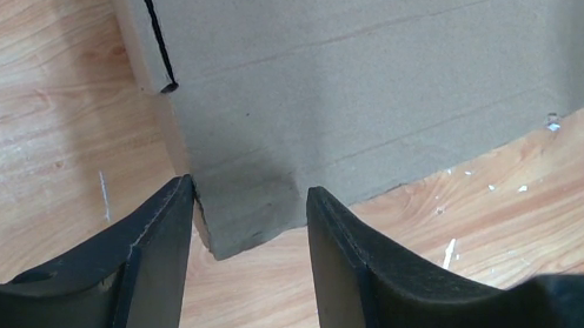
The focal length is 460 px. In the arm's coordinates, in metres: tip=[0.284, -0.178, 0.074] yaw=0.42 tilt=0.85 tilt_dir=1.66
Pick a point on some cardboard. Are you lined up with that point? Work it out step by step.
Cardboard: at (380, 13)
Spot straight below the gripper: (247, 188)
Offset right in the picture ≈ 0.048 m
Offset up in the picture ≈ 0.061 m
Picture right, in the arm's axes = (cos(yaw), sin(yaw)) = (cos(0.42), sin(0.42)) = (0.913, 0.408)
Picture up, in the arm's axes = (-sin(yaw), cos(yaw)) = (-0.408, 0.913)
Move = offset right × picture right + offset up × picture up = 0.048 × (0.913, 0.408) + 0.061 × (-0.408, 0.913) = (0.019, 0.075) m
Goal = tip + move = (0.284, -0.178) + (0.019, 0.075) = (0.303, -0.103) m
Distance to move = √(0.019² + 0.075²) = 0.077 m
Lined up (within 0.02 m)? 0.077 ≥ 0.02, so no
